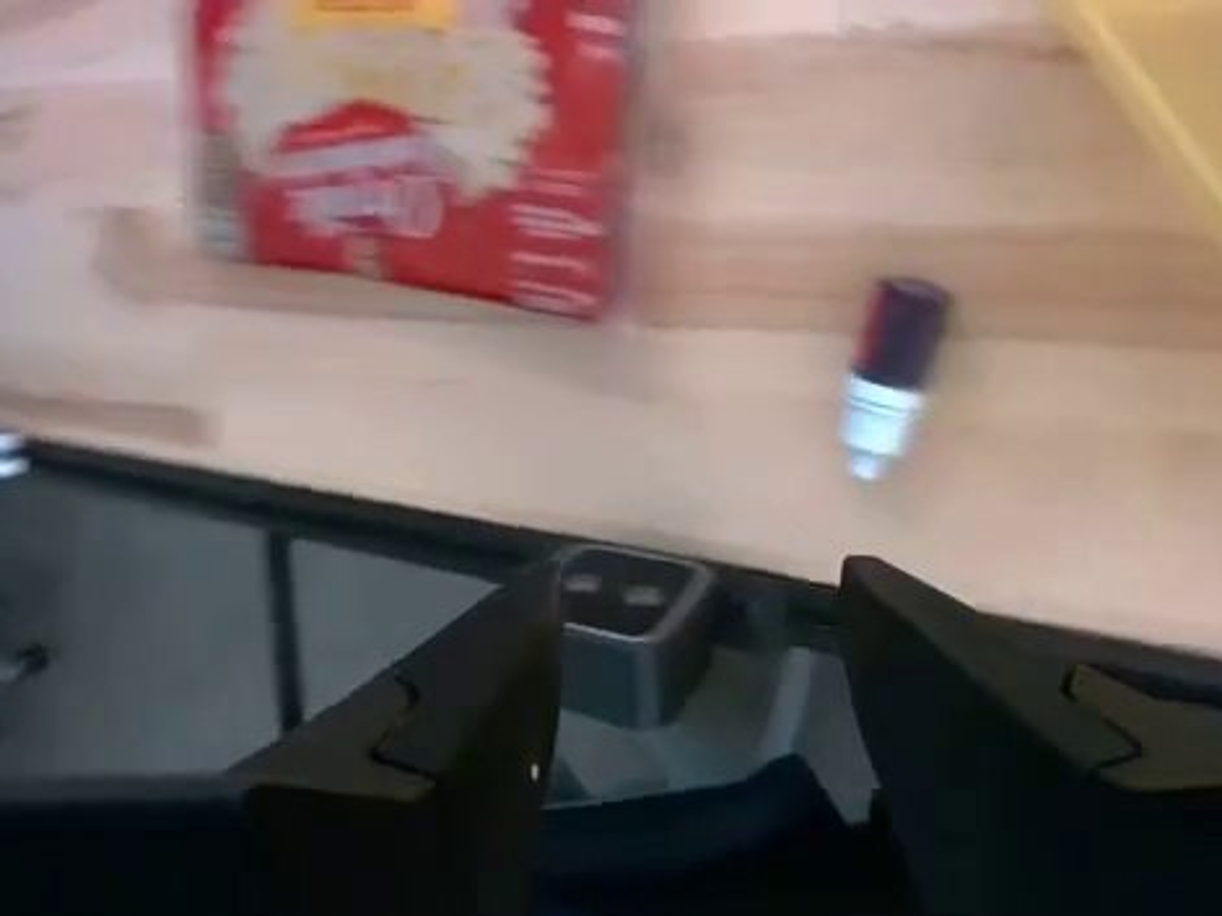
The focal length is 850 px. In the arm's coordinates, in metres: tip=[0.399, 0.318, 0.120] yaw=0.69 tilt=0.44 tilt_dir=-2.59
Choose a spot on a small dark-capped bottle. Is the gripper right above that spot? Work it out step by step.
Small dark-capped bottle: pixel (891, 367)
Going straight down, the gripper lands at: (878, 424)
Error right in the picture: about 0.002 m
Error up in the picture: about 0.014 m
Picture right, in the arm's axes = (cos(yaw), sin(yaw)) = (cos(0.69), sin(0.69)) = (0.771, 0.637)
Picture up, in the arm's axes = (-sin(yaw), cos(yaw)) = (-0.637, 0.771)
Move = error right * picture right + error up * picture up = 0.002 * (0.771, 0.637) + 0.014 * (-0.637, 0.771) = (-0.007, 0.012) m
Goal = tip + move = (0.399, 0.318) + (-0.007, 0.012) = (0.392, 0.330) m
Length of the move = sqrt((-0.007)^2 + 0.012^2) = 0.014 m
Lined up (within 0.02 m)? 0.014 < 0.02, so yes
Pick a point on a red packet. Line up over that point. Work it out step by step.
Red packet: pixel (416, 131)
Going straight down, the gripper lands at: (878, 424)
Error right in the picture: about -0.130 m
Error up in the picture: about 0.070 m
Picture right, in the arm's axes = (cos(yaw), sin(yaw)) = (cos(0.69), sin(0.69)) = (0.771, 0.637)
Picture up, in the arm's axes = (-sin(yaw), cos(yaw)) = (-0.637, 0.771)
Move = error right * picture right + error up * picture up = -0.130 * (0.771, 0.637) + 0.070 * (-0.637, 0.771) = (-0.145, -0.029) m
Goal = tip + move = (0.399, 0.318) + (-0.145, -0.029) = (0.254, 0.289) m
Length of the move = sqrt((-0.145)^2 + (-0.029)^2) = 0.148 m
Lined up before the move (within 0.02 m)? 0.148 >= 0.02, so no
